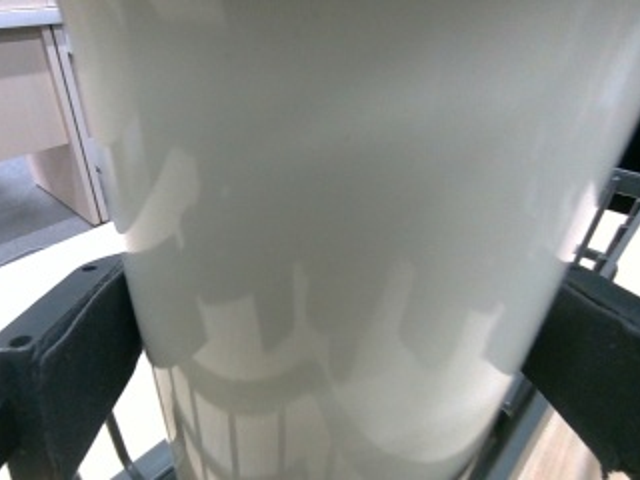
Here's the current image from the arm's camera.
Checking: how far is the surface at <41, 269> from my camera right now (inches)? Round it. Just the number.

12

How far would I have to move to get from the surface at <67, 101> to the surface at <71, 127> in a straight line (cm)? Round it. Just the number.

9

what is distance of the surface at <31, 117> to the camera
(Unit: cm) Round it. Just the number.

129

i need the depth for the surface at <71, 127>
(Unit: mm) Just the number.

1373

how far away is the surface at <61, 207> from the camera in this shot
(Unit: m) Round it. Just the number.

1.72

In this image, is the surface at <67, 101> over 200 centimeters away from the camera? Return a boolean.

false

